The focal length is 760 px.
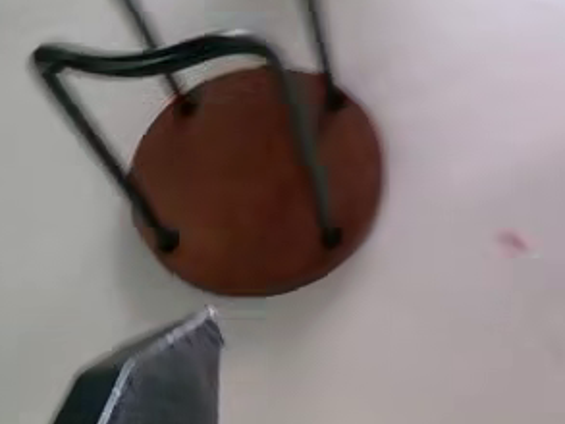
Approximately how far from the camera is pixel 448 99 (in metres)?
0.32

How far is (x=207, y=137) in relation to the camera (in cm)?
31.0

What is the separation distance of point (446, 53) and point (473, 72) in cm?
1.5

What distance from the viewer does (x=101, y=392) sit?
0.08 m

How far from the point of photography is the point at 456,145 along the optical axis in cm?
30.6

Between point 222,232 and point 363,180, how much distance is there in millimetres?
57

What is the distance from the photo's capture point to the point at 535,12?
0.34 metres

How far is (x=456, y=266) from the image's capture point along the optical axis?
0.922 ft

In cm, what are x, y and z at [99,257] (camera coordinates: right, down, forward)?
(-6.8, 1.8, 29.9)

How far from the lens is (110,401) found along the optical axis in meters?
0.07

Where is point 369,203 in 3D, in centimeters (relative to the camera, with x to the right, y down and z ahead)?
(3.4, -0.3, 29.0)

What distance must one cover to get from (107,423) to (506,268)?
0.749 ft

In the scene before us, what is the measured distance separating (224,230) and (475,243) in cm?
9.5

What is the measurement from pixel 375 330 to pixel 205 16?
0.16 m

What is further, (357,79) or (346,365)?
(357,79)

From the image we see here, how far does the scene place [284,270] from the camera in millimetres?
281

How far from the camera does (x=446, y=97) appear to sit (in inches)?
12.51

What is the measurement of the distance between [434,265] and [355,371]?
51mm

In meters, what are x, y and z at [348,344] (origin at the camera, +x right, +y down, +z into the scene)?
(0.024, 0.048, 0.272)
